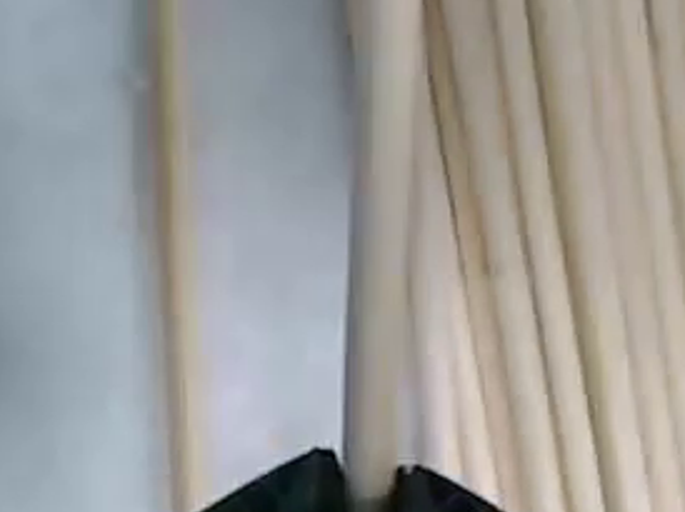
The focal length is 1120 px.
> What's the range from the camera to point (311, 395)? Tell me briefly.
178 millimeters, roughly.
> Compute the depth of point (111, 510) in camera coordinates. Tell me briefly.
Roughly 176 millimeters.
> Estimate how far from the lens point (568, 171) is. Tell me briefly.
180 millimeters, roughly.
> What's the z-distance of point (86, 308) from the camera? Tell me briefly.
Its depth is about 177 millimeters.
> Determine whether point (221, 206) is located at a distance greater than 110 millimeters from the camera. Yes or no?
Yes.
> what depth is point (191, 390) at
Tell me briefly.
It's roughly 176 millimeters from the lens.
